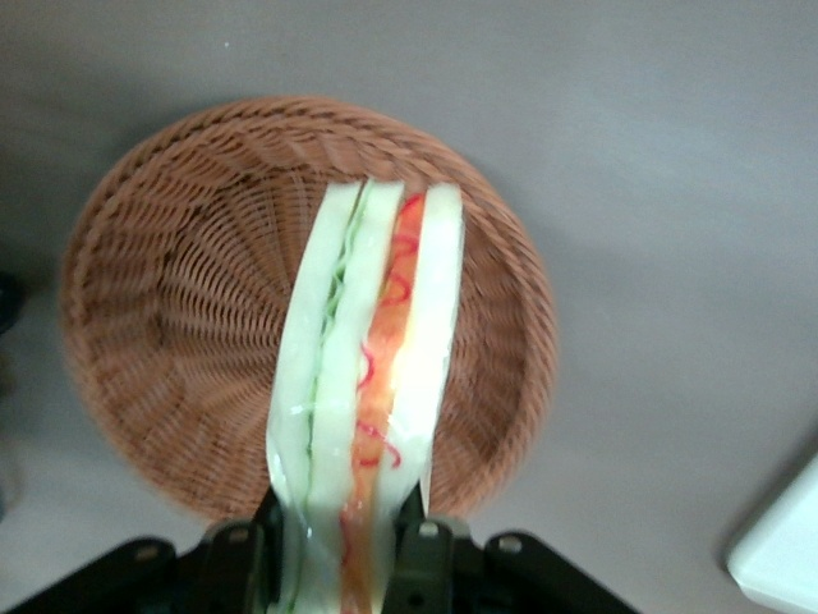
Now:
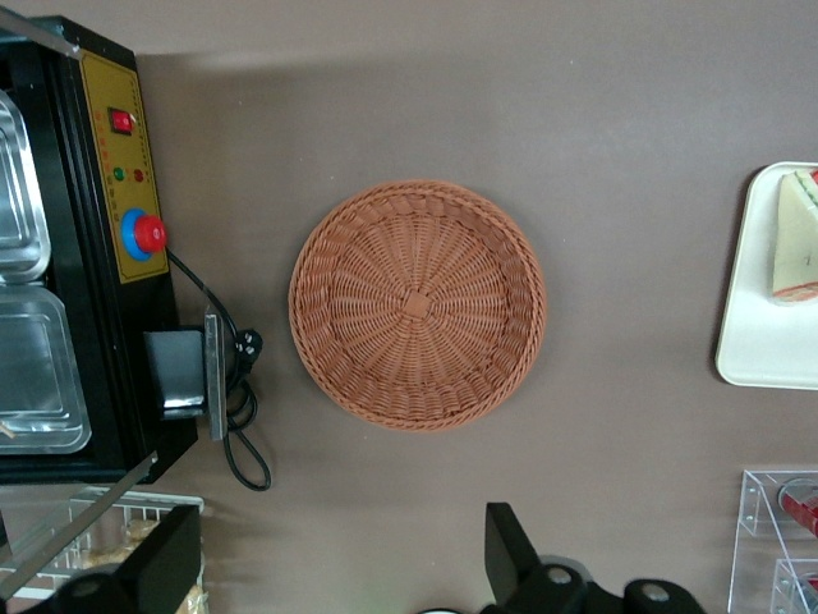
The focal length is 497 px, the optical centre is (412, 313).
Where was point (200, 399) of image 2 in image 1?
out of view
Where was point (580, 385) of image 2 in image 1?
[533, 522]
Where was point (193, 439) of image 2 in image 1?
out of view
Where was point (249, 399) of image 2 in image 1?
out of view
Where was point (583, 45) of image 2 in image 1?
out of view
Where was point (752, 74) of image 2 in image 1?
out of view
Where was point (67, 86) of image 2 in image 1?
out of view
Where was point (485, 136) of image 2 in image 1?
[546, 76]
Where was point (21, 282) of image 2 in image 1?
out of view
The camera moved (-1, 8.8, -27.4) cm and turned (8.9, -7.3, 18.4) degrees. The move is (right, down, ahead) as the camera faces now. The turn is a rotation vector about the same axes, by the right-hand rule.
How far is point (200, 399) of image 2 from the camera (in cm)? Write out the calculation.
Same point in image 1: out of view, so can't triangulate
Depth by eye ≈ 59.2 cm
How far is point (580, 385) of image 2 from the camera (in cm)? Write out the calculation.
Same point in image 1: (533, 522)
Lens distortion: small
Without the rotation = (533, 522) rotated by (-8.9, 7.3, -18.4) degrees = (697, 564)
Shift in y = 564 - 385 = 179 px
Pixels from centre = 564 - 313 = 251 px
Depth = (focal length · move down - pixels from centre · move ahead) / shift = (497 · 8.8 - 251 · (-27.4)) / 179 = (4373.6 - (-6877.4)) / 179 = 11251 / 179 = 62.9 cm
